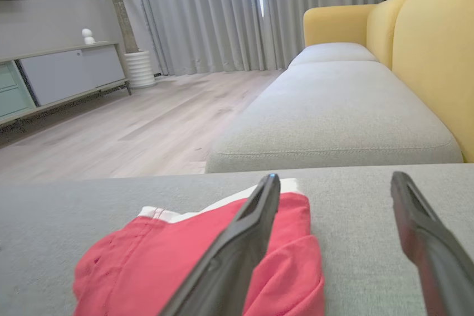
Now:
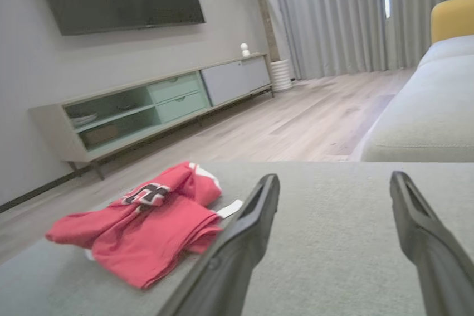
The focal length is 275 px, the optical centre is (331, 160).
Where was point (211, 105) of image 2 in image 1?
[36, 105]
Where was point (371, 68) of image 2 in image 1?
[249, 67]
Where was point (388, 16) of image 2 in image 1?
[263, 15]
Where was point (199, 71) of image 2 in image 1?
[15, 61]
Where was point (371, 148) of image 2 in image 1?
[213, 157]
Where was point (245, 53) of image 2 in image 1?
[89, 40]
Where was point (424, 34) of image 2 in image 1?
[299, 37]
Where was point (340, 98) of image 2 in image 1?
[212, 97]
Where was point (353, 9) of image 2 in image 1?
[226, 3]
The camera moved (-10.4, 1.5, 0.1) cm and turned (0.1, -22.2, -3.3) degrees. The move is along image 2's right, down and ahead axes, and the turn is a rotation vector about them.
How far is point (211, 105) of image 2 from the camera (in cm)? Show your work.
Same point in image 1: (36, 105)
Lens distortion: too large to triangulate
Estimated depth ≈ 236.9 cm
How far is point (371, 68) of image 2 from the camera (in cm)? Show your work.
Same point in image 1: (249, 67)
Lens distortion: small
With the camera's turn undone = (249, 67) rotated by (-0.1, 22.2, 3.3) degrees = (363, 69)
Parallax in x = 363 - 371 = -8 px, too small to triangulate
Estimated depth ≈ 361.0 cm
